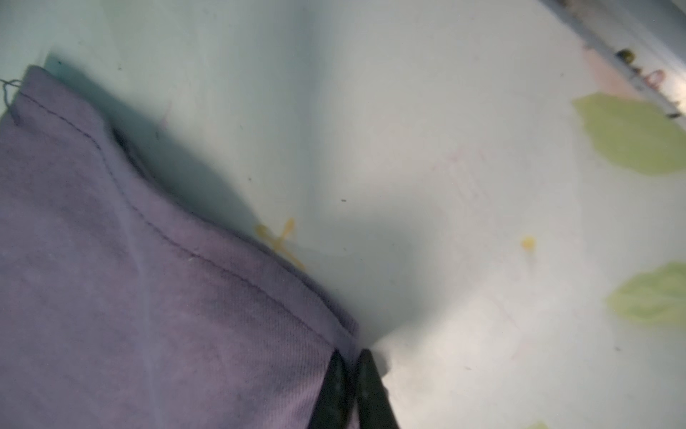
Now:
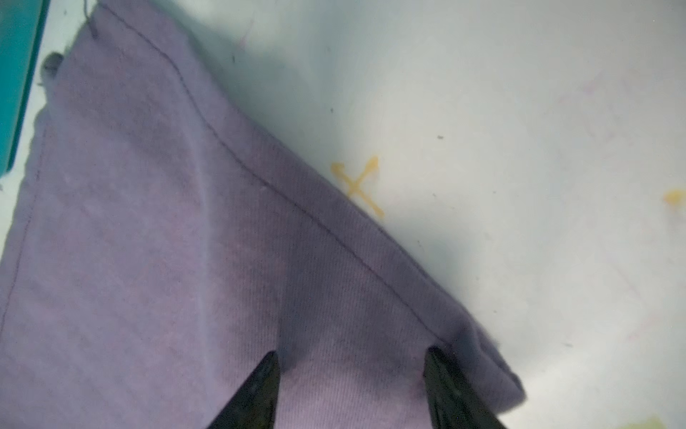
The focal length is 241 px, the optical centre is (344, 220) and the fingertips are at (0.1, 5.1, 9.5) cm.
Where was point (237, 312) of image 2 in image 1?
[183, 368]
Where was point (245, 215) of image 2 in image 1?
[177, 284]
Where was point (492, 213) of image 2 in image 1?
[393, 262]
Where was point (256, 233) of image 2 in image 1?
[189, 299]
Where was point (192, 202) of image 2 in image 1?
[129, 270]
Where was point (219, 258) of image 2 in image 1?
[160, 322]
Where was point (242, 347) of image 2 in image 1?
[192, 398]
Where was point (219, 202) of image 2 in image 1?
[152, 274]
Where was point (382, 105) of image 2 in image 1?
[292, 175]
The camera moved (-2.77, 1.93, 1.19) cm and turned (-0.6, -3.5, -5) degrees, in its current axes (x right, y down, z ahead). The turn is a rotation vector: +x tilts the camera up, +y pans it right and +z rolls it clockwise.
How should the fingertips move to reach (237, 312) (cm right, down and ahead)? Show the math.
In image 1: (183, 368)
Lens distortion: small
Without the rotation = (183, 368) rotated by (0.6, 3.5, 5) degrees = (193, 346)
Shift in x = 193 - 237 = -44 px
Pixels from centre = 193 - 344 = -151 px
Depth = (focal length · move right - pixels from centre · move ahead) / shift = (241 · (-2.77) - (-151) · 1.19) / (-44) = (-667.57 - (-179.69)) / (-44) = -487.88 / (-44) = 11.1 cm
Right of the camera ≈ -5.0 cm
Down from the camera ≈ 3.9 cm
Offset = (right, down, depth) - fingertips = (-5.0, 3.9, 11.1) - (0.1, 5.1, 9.5) = (-5.1, -1.2, 1.6) cm
Would the fingertips close on that exact spot? no
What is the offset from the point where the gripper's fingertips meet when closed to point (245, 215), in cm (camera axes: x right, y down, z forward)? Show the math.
In image 1: (177, 284)
Lens distortion: small
Without the rotation = (177, 284) rotated by (0.6, 3.5, 5) degrees = (194, 265)
Shift in x = 194 - 245 = -51 px
Pixels from centre = 194 - 344 = -150 px
Depth = (focal length · move right - pixels from centre · move ahead) / shift = (241 · (-2.77) - (-150) · 1.19) / (-51) = (-667.57 - (-178.5)) / (-51) = -489.07 / (-51) = 9.6 cm
Right of the camera = (x - centre x) · depth / focal length = (245 - 344) · 9.6 / 241 = -3.9 cm
Down from the camera = (y - centre y) · depth / focal length = (215 - 220) · 9.6 / 241 = -0.2 cm
Offset = (right, down, depth) - fingertips = (-3.9, -0.2, 9.6) - (0.1, 5.1, 9.5) = (-4.0, -5.3, 0.1) cm
Would the fingertips close on that exact spot? no
